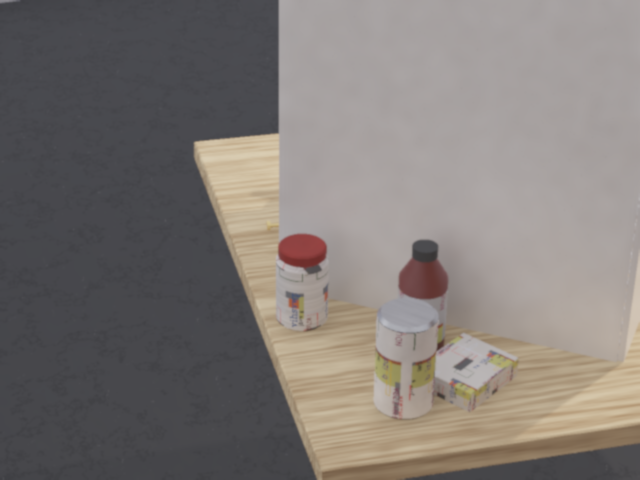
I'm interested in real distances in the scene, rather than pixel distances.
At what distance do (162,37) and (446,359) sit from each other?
2.775 meters

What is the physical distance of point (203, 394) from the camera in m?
2.864

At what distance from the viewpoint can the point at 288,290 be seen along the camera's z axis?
177.6 centimetres

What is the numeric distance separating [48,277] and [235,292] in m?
0.402

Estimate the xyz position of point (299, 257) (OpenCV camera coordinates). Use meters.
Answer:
(-0.024, 0.020, 1.753)

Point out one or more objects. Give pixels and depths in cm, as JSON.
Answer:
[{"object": "box", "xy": [471, 371], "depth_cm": 169.7}, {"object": "jar", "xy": [302, 282], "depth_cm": 176.6}]

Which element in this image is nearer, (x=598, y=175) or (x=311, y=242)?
(x=598, y=175)

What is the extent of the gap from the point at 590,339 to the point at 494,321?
0.115 metres

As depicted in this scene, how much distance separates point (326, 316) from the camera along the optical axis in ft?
5.956

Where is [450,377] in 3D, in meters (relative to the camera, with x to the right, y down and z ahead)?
(0.145, 0.153, 1.687)

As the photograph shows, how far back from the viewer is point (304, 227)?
183.5 centimetres

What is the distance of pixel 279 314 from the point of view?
1.806m

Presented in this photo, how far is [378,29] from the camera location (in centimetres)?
167.1

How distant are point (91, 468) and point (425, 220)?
3.706 ft

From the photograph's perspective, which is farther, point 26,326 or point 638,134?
point 26,326

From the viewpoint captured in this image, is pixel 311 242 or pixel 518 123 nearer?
pixel 518 123

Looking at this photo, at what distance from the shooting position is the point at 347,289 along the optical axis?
1855mm

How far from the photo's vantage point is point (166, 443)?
2.735m
